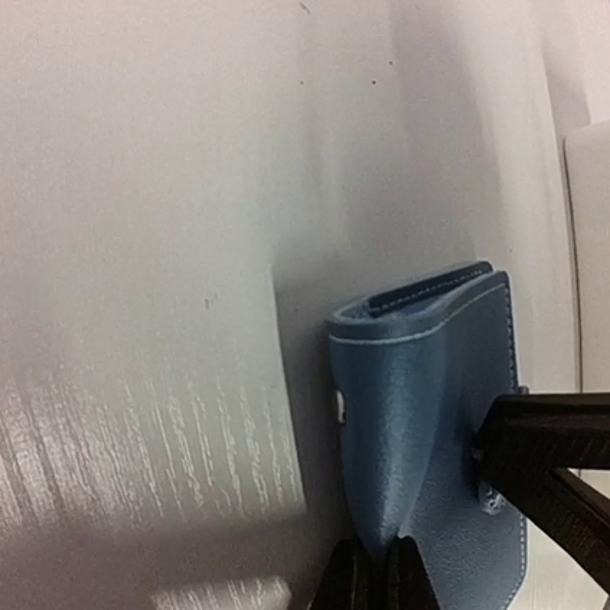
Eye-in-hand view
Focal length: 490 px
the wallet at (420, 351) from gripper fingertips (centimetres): 5
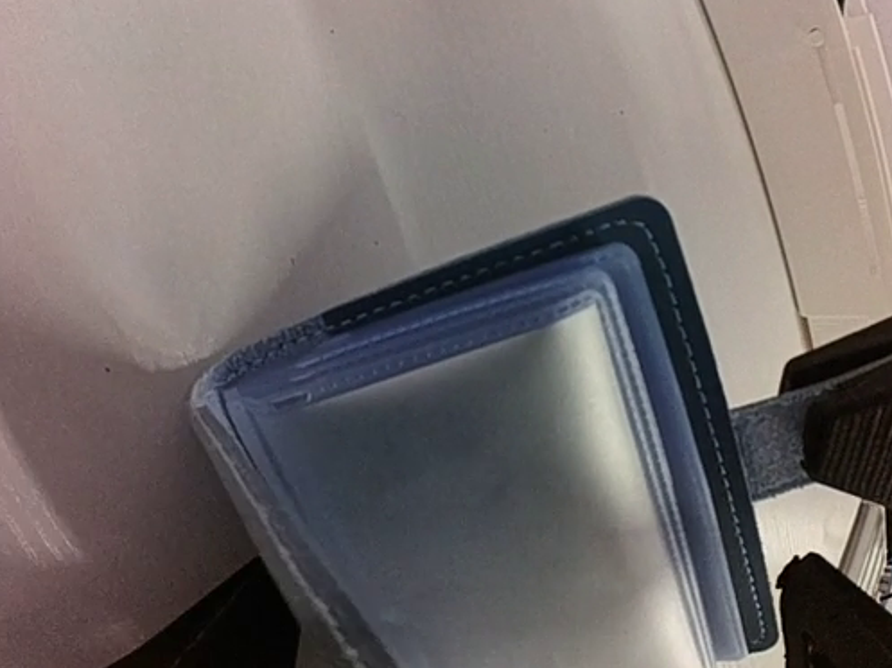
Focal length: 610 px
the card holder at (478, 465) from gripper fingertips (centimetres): 3
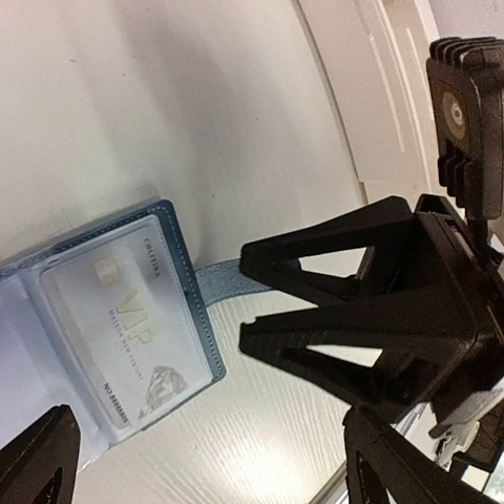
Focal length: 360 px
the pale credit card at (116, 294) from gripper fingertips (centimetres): 8
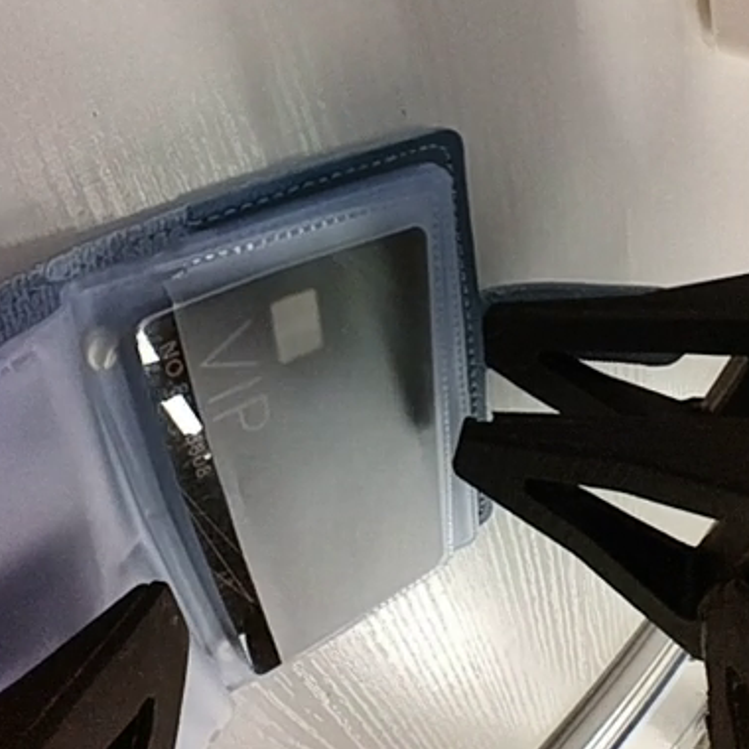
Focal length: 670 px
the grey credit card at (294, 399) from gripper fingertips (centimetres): 5
